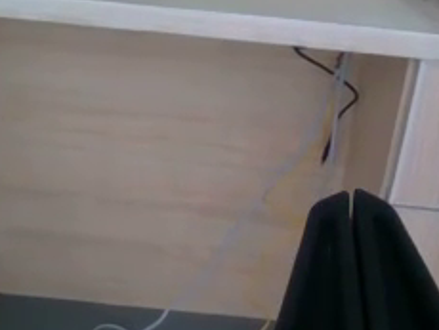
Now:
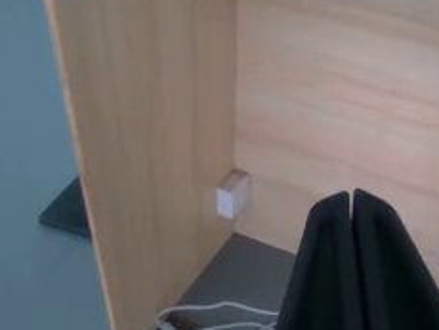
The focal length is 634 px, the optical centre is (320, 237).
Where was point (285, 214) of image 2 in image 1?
[41, 262]
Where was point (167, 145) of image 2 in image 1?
out of view
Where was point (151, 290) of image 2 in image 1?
out of view
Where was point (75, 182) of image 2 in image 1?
out of view
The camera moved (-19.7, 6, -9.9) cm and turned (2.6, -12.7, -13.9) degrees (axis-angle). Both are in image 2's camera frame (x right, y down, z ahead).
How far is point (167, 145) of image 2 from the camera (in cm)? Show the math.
Same point in image 1: out of view, so can't triangulate
Depth ~ 113.0 cm
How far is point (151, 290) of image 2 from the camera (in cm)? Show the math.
Same point in image 1: out of view, so can't triangulate
Depth ~ 128.5 cm
